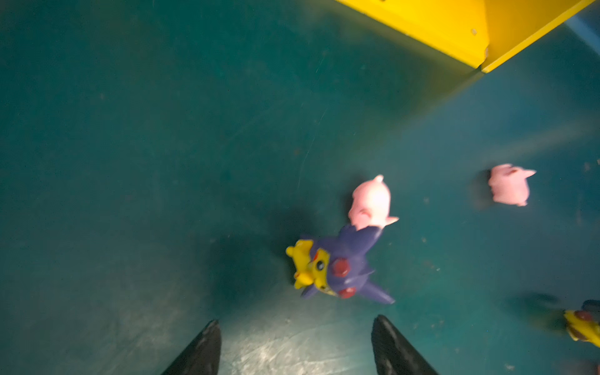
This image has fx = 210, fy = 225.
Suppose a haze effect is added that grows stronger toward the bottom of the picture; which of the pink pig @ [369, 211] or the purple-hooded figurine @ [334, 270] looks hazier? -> The purple-hooded figurine.
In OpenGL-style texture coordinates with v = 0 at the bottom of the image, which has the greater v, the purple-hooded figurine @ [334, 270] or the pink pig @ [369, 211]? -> The pink pig.
